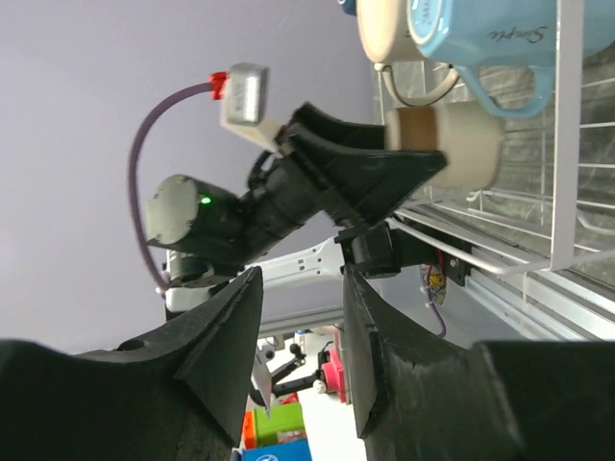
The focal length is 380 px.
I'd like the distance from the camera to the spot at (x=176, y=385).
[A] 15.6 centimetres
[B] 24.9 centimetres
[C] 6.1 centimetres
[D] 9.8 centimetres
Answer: [C]
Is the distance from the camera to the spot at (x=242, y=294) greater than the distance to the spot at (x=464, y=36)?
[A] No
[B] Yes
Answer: [A]
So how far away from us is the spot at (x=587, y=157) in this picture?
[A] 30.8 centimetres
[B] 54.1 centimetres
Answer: [A]
